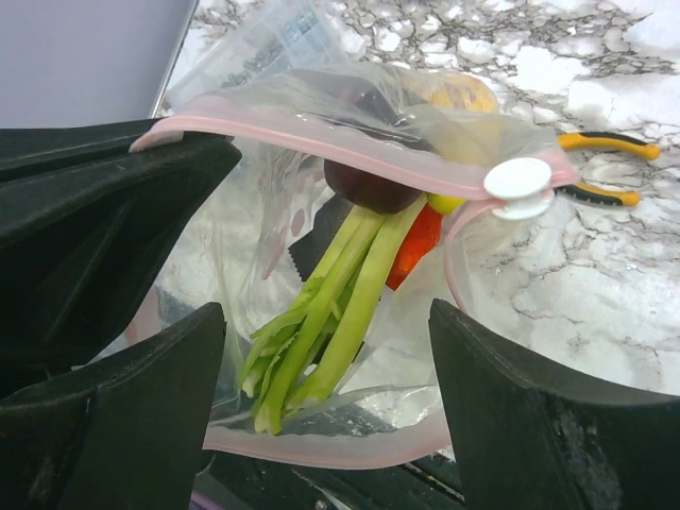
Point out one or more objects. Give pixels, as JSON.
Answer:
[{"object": "pale pink zipper strip", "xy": [352, 143]}, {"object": "green leafy stalk", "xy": [324, 303]}, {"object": "yellow lemon", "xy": [462, 96]}]

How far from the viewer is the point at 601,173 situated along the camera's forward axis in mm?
349

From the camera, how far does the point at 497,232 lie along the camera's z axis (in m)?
0.375

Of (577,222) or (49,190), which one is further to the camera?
(577,222)

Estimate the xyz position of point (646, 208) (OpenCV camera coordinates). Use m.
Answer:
(0.246, -0.039, 0.334)

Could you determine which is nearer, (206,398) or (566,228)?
(206,398)

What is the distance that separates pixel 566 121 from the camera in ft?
1.193

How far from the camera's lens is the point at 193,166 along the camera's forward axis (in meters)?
0.125

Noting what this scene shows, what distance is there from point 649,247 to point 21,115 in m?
0.656

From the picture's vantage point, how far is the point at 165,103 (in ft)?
1.824

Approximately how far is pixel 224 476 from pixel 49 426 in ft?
1.533

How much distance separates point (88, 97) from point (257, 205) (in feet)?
0.916

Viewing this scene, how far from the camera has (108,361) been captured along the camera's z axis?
0.303 feet

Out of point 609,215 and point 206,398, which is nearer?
point 206,398

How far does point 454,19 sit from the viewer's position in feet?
1.355

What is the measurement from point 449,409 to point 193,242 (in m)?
0.454

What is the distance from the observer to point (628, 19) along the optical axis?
1.157 ft

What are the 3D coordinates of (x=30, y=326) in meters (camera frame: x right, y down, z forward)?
(-0.088, 0.020, 0.116)
